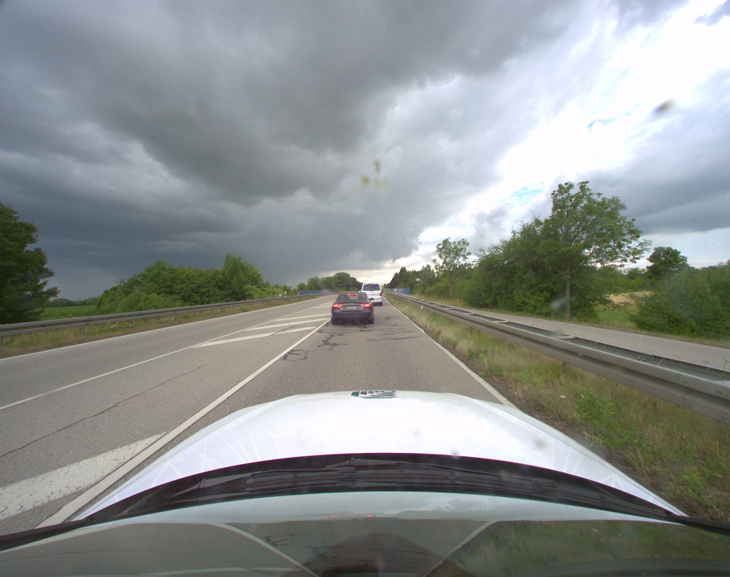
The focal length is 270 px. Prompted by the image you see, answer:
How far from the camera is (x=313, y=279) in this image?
76955 millimetres

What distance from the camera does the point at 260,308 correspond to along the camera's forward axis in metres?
22.3

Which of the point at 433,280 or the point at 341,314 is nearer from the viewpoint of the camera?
the point at 341,314

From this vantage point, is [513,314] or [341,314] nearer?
[341,314]

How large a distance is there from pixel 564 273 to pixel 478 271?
212 inches

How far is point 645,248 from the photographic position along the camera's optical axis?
10.6 meters

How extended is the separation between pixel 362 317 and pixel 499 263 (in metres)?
10.4

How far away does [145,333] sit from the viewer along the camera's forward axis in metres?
10.4

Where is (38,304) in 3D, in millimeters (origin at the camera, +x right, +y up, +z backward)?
(-18623, -994, -15319)

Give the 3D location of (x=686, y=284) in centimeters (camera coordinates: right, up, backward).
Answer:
(985, 7, -849)

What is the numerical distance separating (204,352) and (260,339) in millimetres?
1708

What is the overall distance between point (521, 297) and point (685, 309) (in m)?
7.18

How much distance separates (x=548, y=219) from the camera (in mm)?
11375

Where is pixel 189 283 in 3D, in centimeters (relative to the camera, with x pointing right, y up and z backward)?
(-1509, 33, -2282)

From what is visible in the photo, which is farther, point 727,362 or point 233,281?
point 233,281

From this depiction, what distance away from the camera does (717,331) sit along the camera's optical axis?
295 inches

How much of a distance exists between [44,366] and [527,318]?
50.6ft

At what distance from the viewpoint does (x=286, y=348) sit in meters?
6.97

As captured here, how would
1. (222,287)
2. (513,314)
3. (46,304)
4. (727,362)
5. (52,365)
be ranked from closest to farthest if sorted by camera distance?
(727,362), (52,365), (513,314), (46,304), (222,287)

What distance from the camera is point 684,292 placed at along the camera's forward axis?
825 centimetres

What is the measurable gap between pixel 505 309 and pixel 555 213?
6.47 meters

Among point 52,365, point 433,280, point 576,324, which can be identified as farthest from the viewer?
point 433,280

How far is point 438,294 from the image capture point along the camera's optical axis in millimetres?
32494
